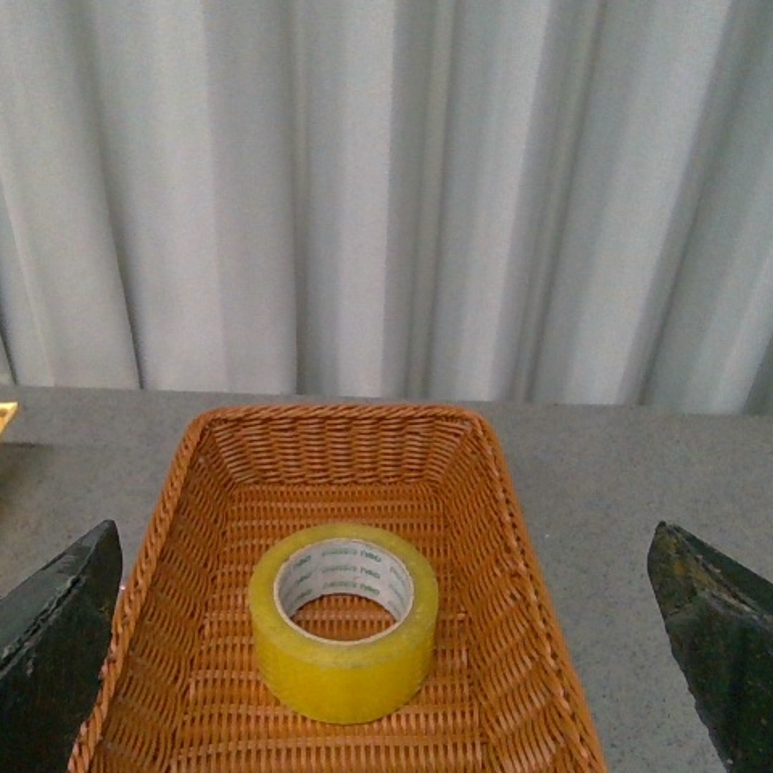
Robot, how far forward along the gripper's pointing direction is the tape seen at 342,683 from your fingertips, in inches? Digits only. 5.5
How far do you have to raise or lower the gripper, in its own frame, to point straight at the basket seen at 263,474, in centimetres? down by 26.1
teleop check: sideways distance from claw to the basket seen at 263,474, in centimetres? left by 5.7
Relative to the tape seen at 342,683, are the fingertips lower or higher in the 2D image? Higher
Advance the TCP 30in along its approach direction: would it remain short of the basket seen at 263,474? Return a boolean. False
